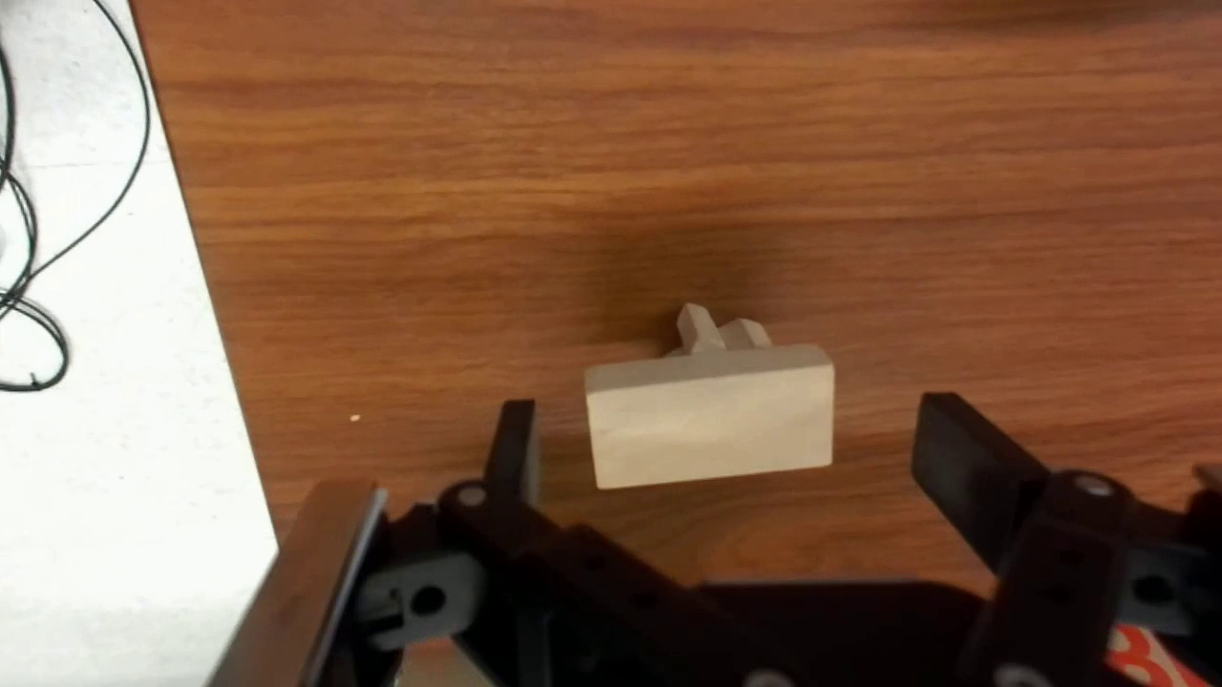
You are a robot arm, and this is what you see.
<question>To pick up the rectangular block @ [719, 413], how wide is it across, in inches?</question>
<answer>1.2 inches or so.</answer>
